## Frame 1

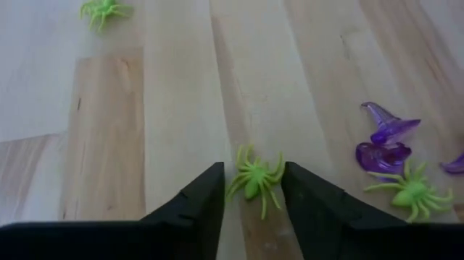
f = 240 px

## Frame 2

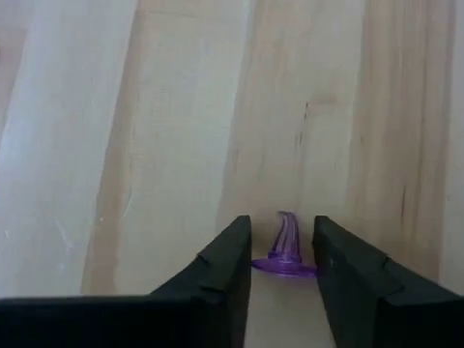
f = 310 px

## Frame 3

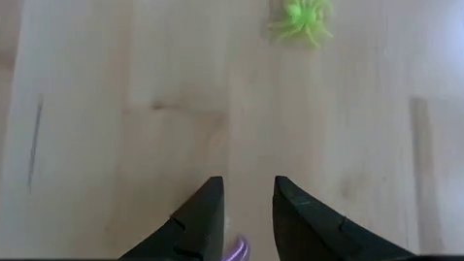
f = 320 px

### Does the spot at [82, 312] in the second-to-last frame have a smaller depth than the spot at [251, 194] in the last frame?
Yes.

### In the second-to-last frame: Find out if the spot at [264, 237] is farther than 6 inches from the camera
No.

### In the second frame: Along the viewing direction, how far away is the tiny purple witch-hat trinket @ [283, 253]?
About 4.0 inches.

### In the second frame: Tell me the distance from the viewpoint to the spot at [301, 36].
About 4.4 inches.

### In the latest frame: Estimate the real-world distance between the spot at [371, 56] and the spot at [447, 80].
About 1.7 inches.

